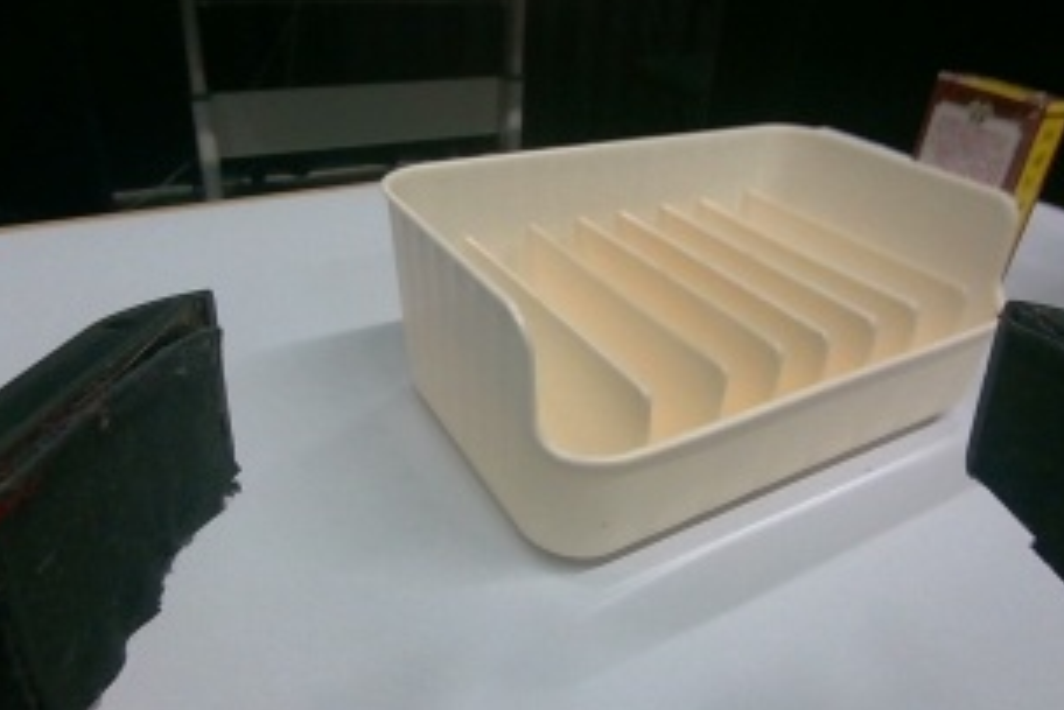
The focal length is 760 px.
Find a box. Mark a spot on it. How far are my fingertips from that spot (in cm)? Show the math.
Where the fingertips would meet: pixel (593, 348), depth ≈ 11.4 cm
Box: pixel (995, 131), depth ≈ 36.3 cm
Ahead = object depth − fingertip depth = 36.3 − 11.4 = 24.9 cm
Right of the fingertips ≈ 21.5 cm
Down from the fingertips ≈ -8.8 cm
Straight-line distance = √(ahead² + right² + down²) = √(24.9² + 21.5² + (-8.8)²) = 34.1 cm
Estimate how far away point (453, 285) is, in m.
0.248
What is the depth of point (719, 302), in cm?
30.5
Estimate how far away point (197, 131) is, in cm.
166.4
